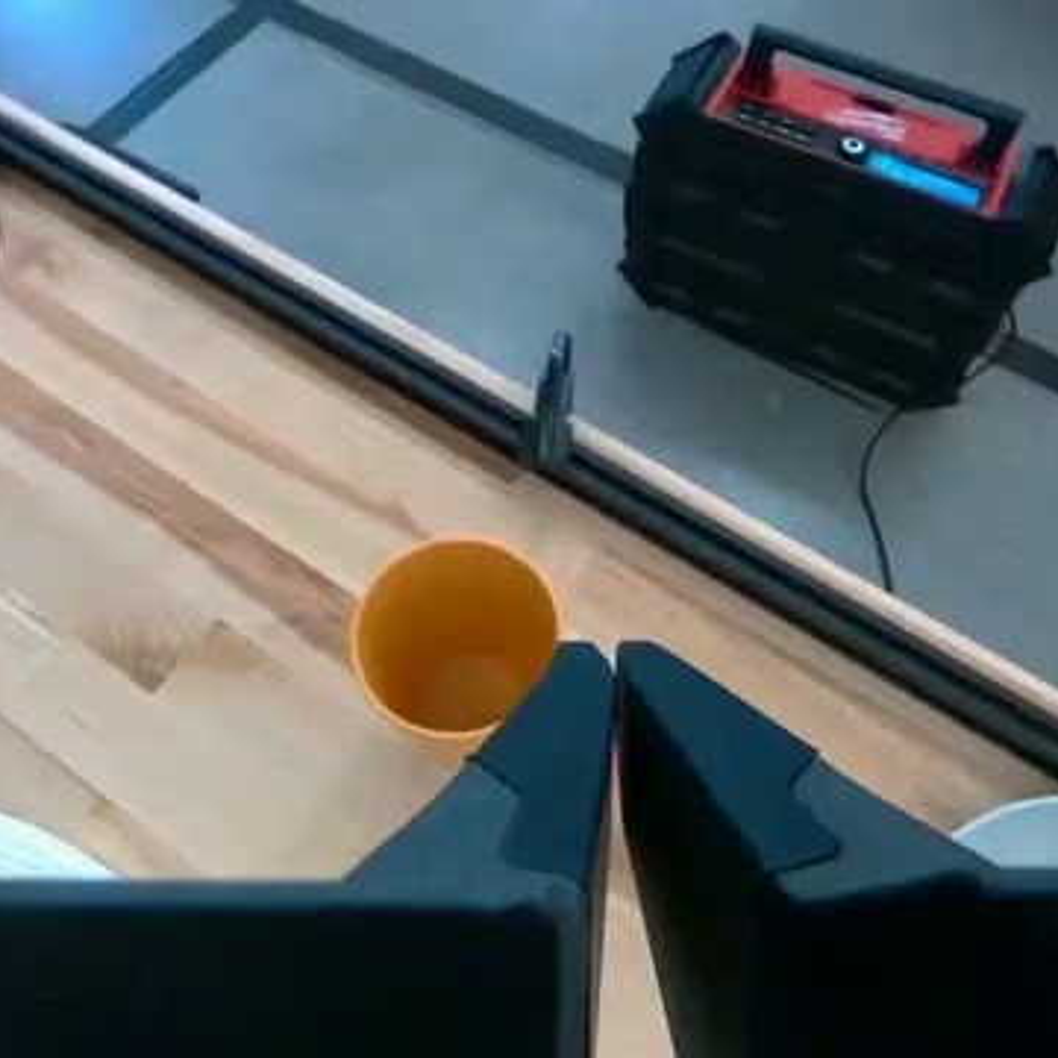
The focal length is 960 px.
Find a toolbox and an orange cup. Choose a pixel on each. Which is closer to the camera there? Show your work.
Toolbox: at (841, 204), depth ≈ 119.0 cm
Orange cup: at (456, 618), depth ≈ 40.3 cm
Comparison: 40.3 < 119.0
Closer: orange cup
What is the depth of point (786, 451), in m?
1.41
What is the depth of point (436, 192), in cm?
162.9
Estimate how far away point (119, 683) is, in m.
0.45
